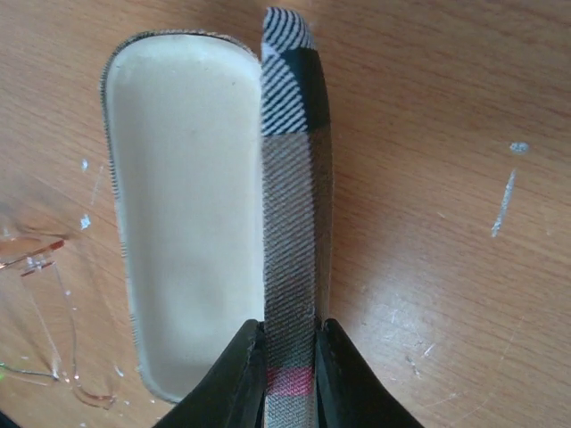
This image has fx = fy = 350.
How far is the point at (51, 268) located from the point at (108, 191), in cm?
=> 10.1cm
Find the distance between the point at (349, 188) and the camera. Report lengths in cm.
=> Roughly 13.7cm from the viewpoint.
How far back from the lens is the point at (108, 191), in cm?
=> Somewhere near 19.4cm.
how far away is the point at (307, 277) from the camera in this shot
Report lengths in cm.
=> Close to 8.1cm.
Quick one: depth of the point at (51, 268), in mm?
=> Its depth is about 247mm.
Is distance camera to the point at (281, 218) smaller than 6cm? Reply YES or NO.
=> NO
